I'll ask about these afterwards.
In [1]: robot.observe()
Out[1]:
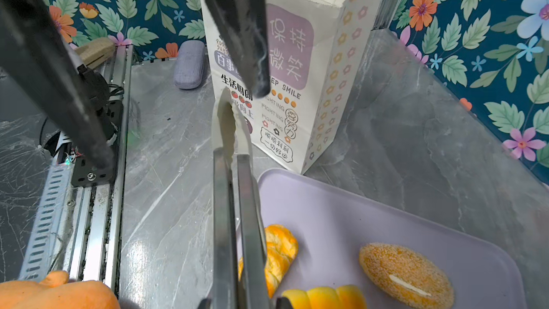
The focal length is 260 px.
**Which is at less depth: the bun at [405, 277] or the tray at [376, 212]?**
bun

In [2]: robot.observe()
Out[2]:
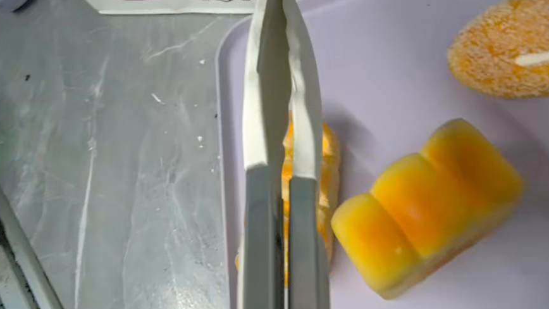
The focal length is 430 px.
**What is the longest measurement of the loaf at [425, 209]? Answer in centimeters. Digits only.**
8.9

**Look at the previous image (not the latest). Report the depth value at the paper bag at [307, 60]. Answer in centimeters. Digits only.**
30.1

